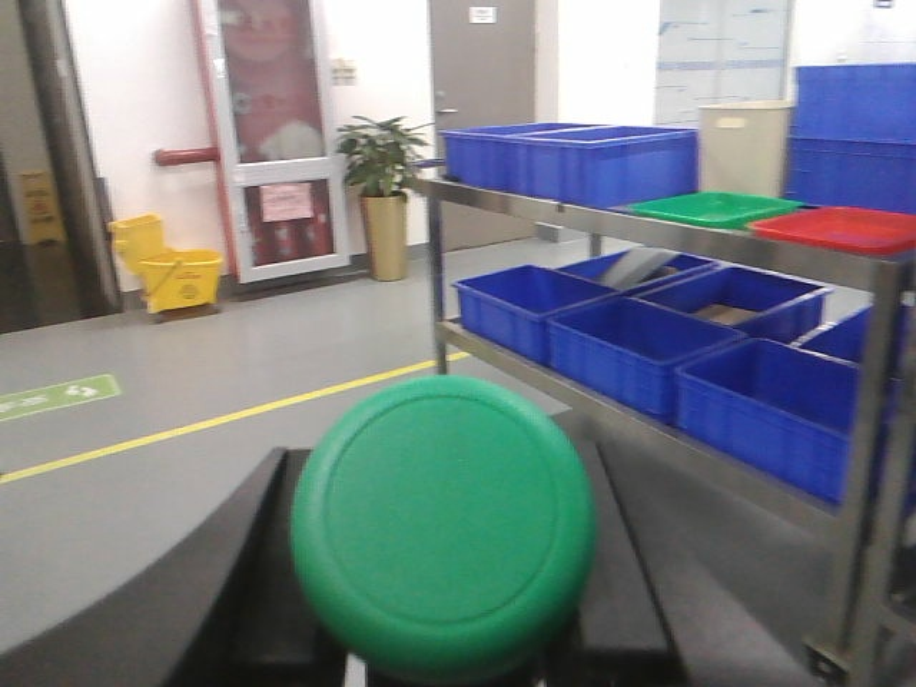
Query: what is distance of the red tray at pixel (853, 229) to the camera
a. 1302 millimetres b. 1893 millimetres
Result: a
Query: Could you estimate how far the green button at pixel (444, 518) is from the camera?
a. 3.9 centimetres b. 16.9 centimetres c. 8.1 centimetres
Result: c
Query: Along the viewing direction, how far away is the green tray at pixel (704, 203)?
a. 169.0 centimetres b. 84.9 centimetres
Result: a
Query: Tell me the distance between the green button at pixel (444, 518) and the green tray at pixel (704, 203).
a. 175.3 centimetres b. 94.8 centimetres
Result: a
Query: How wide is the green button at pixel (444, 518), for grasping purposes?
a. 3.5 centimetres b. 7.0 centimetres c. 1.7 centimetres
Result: a
